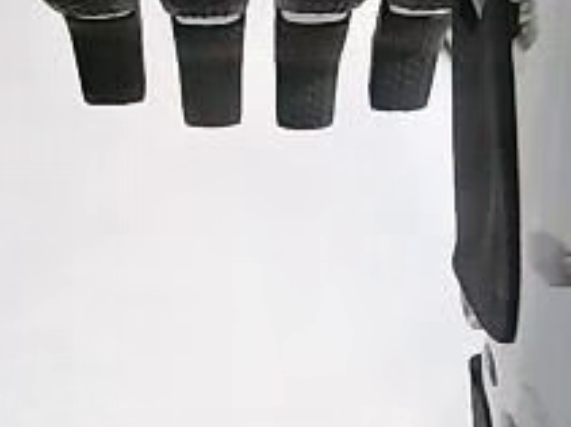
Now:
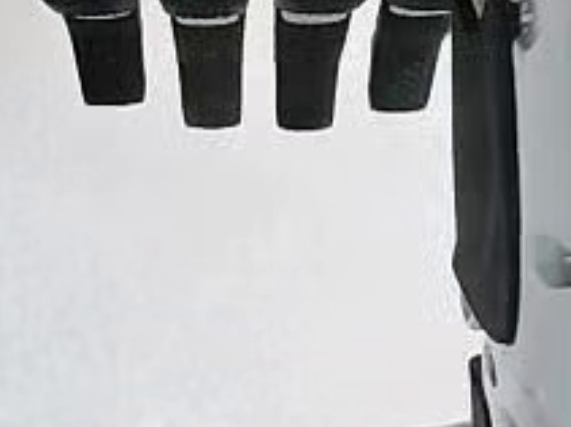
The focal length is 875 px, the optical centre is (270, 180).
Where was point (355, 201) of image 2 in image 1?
[199, 231]
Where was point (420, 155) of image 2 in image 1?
[279, 190]
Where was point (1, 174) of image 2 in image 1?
out of view
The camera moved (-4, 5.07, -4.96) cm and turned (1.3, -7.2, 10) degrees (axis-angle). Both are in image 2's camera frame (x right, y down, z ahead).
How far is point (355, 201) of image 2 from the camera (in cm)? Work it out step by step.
Same point in image 1: (199, 231)
Lens distortion: small
With the camera's turn undone = (199, 231) rotated by (-1.3, 7.2, -10) degrees = (320, 253)
Parallax in y = 253 - 201 = 52 px
Pixels from centre = 253 - 180 = 73 px
Depth = (focal length * move down - pixels from centre * move ahead) / parallax = (875 * 5.07 - 73 * (-4.96)) / 52 = (4436.25 - (-362.08)) / 52 = 4798.33 / 52 = 92.3 cm
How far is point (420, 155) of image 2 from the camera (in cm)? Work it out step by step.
Same point in image 1: (279, 190)
Lens distortion: small
With the camera's turn undone = (279, 190) rotated by (-1.3, 7.2, -10) degrees = (393, 199)
Parallax in y = 199 - 155 = 44 px
Pixels from centre = 199 - 180 = 19 px
Depth = (focal length * move down - pixels from centre * move ahead) / parallax = (875 * 5.07 - 19 * (-4.96)) / 44 = (4436.25 - (-94.24)) / 44 = 4530.49 / 44 = 103.0 cm
